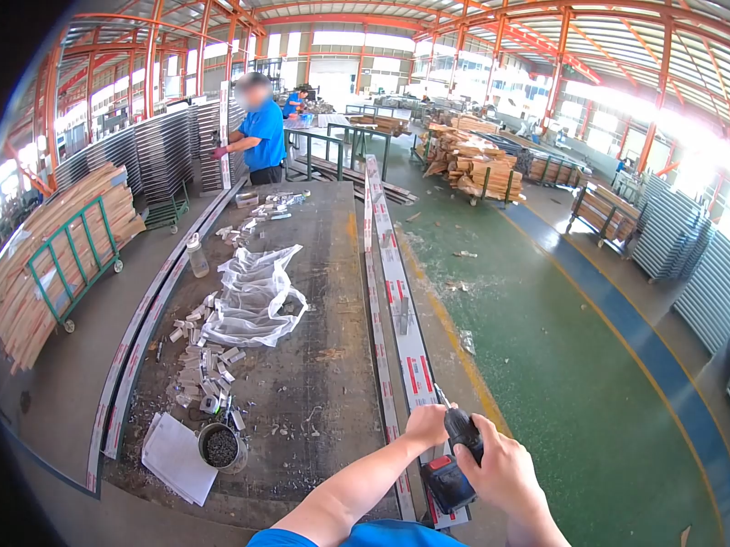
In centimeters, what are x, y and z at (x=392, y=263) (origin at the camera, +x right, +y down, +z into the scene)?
(10.1, -3.7, 104.2)

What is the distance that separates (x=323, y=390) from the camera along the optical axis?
2.996ft

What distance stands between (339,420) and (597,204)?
22.993 ft

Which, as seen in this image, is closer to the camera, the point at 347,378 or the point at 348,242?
the point at 347,378

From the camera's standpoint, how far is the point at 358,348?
3.461 ft

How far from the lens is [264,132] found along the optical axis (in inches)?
90.07

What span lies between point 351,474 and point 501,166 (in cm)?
543.7

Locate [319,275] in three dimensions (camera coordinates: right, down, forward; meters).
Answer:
(-0.233, 0.008, 1.416)

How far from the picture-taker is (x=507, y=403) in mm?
1677

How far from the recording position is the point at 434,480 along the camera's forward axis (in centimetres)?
40.0

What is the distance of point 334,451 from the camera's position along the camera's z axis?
73.2 cm

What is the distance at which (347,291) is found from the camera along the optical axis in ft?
4.325

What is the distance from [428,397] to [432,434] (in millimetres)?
120

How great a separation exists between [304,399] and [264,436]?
0.197 m

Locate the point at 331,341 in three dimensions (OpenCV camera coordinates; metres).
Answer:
(-0.137, 0.269, 1.088)

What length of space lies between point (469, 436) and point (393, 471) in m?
0.177

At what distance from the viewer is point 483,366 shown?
1961 millimetres

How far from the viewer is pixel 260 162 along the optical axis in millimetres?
2432

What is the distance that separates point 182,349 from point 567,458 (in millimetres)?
2481
